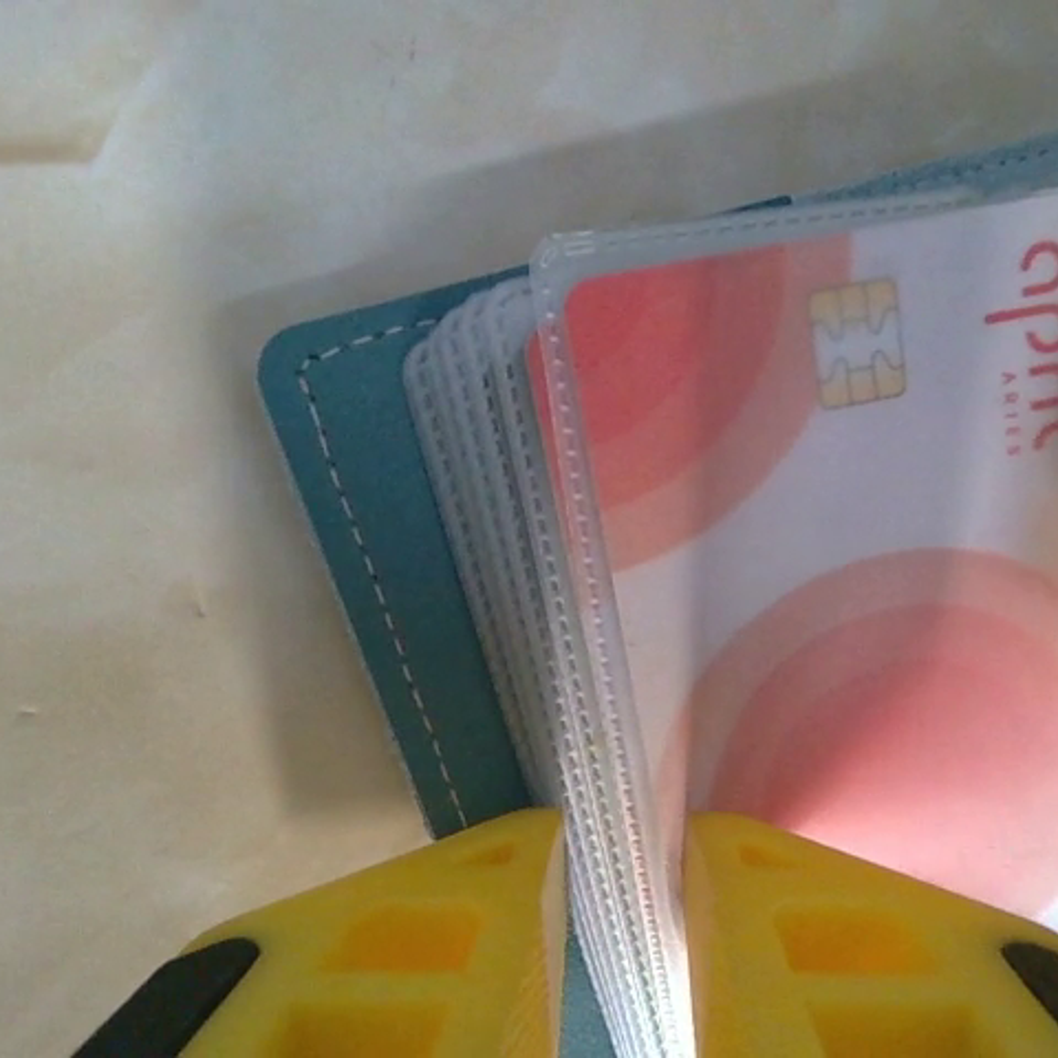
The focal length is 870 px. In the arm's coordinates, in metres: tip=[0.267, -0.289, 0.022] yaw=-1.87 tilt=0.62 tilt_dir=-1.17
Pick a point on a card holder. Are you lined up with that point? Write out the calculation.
Card holder: at (349, 552)
Going straight down, the gripper lands at: (627, 852)
Offset right in the image: about -0.027 m
Offset up in the image: about 0.034 m
Image right, in the arm's axes = (cos(yaw), sin(yaw)) = (cos(-1.87), sin(-1.87)) = (-0.295, -0.956)
Image up, in the arm's axes = (-sin(yaw), cos(yaw)) = (0.956, -0.295)
Move = offset right * image right + offset up * image up = -0.027 * (-0.295, -0.956) + 0.034 * (0.956, -0.295) = (0.040, 0.016) m
Target = tip + move = (0.267, -0.289) + (0.040, 0.016) = (0.307, -0.273) m
Length of the move = sqrt(0.040^2 + 0.016^2) = 0.043 m
Lined up (within 0.02 m)? 0.043 >= 0.02, so no
